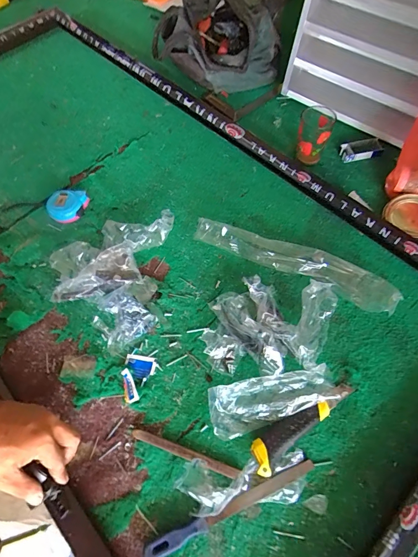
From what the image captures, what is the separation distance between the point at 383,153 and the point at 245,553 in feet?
2.427

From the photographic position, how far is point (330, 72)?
2.389 feet

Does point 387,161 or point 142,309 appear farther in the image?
point 387,161

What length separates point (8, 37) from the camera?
37.16 inches

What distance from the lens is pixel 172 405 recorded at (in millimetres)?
497

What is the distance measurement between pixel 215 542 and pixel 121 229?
490 mm

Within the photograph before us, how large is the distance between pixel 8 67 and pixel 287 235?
0.884 m

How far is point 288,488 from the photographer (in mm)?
438

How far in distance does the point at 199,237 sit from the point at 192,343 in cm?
19.3

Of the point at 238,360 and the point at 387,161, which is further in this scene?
the point at 387,161

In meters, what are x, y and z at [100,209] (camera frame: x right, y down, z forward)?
(-0.212, -0.135, 0.669)

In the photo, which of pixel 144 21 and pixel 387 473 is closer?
pixel 387 473

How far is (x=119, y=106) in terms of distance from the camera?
811mm

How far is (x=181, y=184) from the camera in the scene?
2.289 ft

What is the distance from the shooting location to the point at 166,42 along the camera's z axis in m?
0.805

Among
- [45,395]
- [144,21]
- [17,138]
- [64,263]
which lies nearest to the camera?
[45,395]

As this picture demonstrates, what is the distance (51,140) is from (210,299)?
0.540m

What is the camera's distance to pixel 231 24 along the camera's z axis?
829mm

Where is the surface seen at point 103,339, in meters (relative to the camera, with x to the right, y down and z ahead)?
(-0.170, 0.098, 0.548)

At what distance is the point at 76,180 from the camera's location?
71.2 cm

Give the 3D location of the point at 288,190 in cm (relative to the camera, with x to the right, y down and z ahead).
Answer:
(15.7, -17.3, 66.9)

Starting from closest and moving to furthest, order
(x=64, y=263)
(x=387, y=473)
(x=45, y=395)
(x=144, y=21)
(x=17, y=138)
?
(x=387, y=473)
(x=45, y=395)
(x=64, y=263)
(x=17, y=138)
(x=144, y=21)

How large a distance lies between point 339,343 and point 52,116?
811 mm
